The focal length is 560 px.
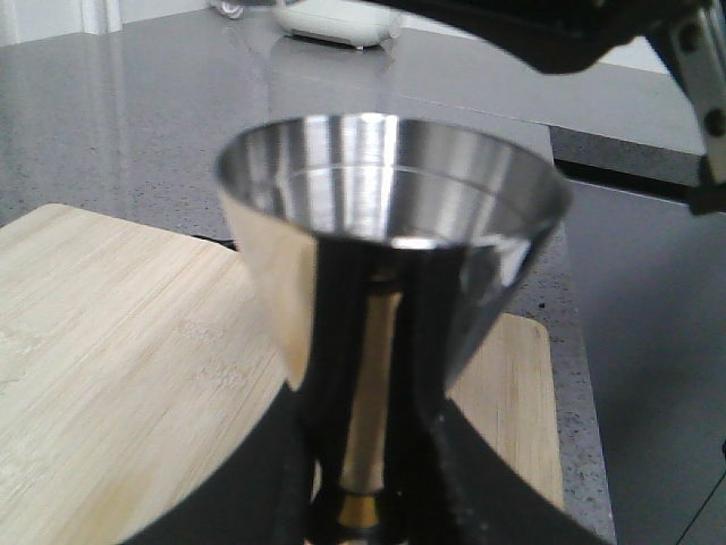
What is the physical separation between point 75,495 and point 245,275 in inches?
5.13

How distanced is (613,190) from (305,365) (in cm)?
66.8

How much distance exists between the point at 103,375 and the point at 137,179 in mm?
221

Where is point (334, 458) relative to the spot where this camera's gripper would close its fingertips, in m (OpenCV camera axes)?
(-0.004, -0.004, -0.038)

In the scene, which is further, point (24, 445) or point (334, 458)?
point (24, 445)

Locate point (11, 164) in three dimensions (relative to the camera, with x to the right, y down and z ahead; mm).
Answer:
(-246, -60, 394)

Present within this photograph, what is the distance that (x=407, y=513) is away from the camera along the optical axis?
0.067 m

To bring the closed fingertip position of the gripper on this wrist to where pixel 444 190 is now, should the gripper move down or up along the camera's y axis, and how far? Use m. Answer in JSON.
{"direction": "up", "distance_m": 0.045}

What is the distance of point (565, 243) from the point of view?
396 millimetres

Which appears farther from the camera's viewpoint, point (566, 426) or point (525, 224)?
point (566, 426)

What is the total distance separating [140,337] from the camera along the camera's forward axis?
0.231 metres

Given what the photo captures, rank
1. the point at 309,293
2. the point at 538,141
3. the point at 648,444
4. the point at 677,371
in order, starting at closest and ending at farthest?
the point at 309,293 → the point at 538,141 → the point at 677,371 → the point at 648,444

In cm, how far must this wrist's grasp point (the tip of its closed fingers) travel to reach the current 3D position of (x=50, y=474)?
11.7

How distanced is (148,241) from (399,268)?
0.862ft

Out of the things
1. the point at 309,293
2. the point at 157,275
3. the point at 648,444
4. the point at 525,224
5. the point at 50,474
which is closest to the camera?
the point at 309,293

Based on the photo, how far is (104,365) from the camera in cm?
21.5

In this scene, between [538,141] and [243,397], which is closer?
[243,397]

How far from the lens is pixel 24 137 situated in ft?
1.436

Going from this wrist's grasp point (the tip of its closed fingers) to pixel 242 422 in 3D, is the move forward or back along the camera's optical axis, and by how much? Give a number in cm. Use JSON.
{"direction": "forward", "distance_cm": 8.3}

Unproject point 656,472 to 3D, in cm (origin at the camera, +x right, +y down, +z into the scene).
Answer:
(41.2, 31.4, 79.5)

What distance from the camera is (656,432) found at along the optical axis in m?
0.769

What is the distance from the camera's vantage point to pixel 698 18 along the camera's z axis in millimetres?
94

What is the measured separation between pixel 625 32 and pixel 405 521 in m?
0.087

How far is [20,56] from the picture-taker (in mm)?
627

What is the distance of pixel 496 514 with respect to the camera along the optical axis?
0.209 ft

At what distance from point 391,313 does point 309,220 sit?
5.4 centimetres

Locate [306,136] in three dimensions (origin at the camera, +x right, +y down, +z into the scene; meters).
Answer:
(-0.011, -0.023, 0.113)
